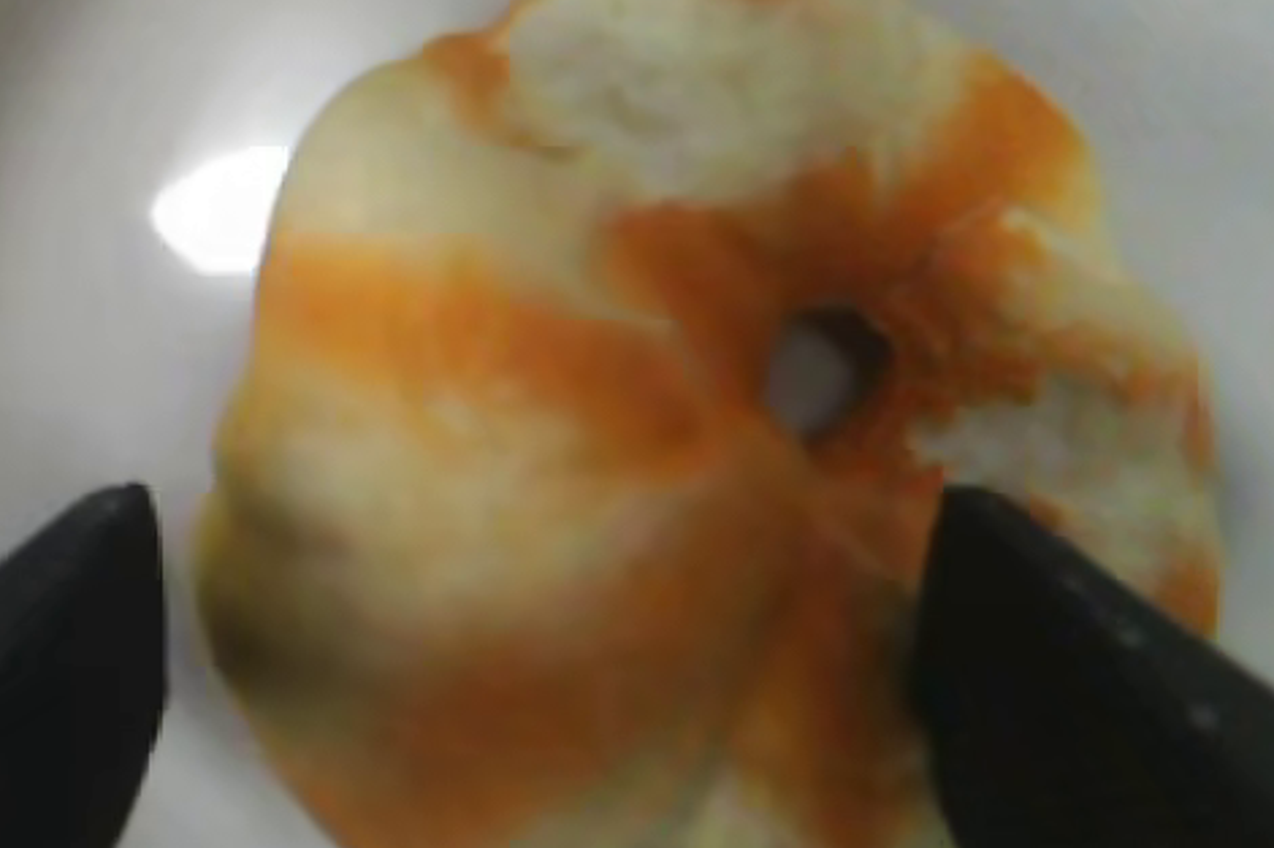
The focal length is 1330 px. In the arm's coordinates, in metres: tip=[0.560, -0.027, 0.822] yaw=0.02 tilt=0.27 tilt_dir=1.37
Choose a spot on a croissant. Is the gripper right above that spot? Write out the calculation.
Croissant: pixel (673, 413)
Spot straight below the gripper: (534, 583)
Offset right in the picture ≈ 0.013 m
Offset up in the picture ≈ 0.015 m
Picture right, in the arm's axes = (cos(yaw), sin(yaw)) = (cos(0.02), sin(0.02)) = (1.000, 0.020)
Picture up, in the arm's axes = (-sin(yaw), cos(yaw)) = (-0.020, 1.000)
Move = offset right × picture right + offset up × picture up = 0.013 × (1.000, 0.020) + 0.015 × (-0.020, 1.000) = (0.013, 0.015) m
New position = tip + move = (0.560, -0.027) + (0.013, 0.015) = (0.573, -0.012) m
Length of the move = √(0.013² + 0.015²) = 0.01985 m
Lined up (within 0.02 m)? 0.01985 < 0.02, so yes
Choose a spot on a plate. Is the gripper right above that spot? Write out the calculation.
Plate: pixel (25, 169)
Spot straight below the gripper: (534, 583)
Offset right in the picture ≈ -0.053 m
Offset up in the picture ≈ 0.036 m
Picture right, in the arm's axes = (cos(yaw), sin(yaw)) = (cos(0.02), sin(0.02)) = (1.000, 0.020)
Picture up, in the arm's axes = (-sin(yaw), cos(yaw)) = (-0.020, 1.000)
Move = offset right × picture right + offset up × picture up = -0.053 × (1.000, 0.020) + 0.036 × (-0.020, 1.000) = (-0.054, 0.035) m
New position = tip + move = (0.560, -0.027) + (-0.054, 0.035) = (0.506, 0.008) m
Length of the move = √((-0.054)² + 0.035²) = 0.064 m
Lined up (within 0.02 m)? 0.064 ≥ 0.02, so no
